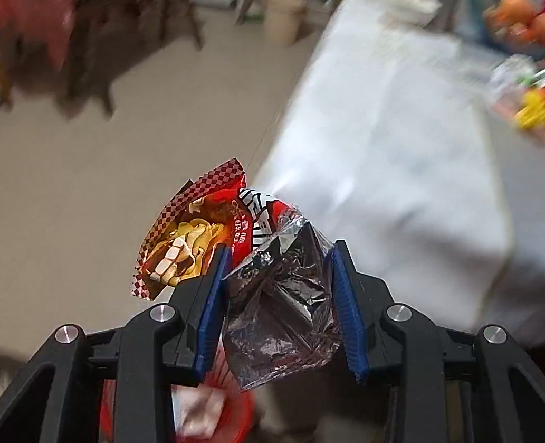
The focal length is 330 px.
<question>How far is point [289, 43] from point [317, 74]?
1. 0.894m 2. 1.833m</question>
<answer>2</answer>
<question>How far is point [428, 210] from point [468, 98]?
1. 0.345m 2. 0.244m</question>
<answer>2</answer>
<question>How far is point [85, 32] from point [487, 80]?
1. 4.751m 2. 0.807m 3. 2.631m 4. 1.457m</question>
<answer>4</answer>
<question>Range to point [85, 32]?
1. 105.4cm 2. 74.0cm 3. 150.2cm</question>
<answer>1</answer>
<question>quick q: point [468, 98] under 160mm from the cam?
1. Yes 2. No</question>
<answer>2</answer>
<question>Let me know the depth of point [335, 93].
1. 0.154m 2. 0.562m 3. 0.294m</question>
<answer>3</answer>
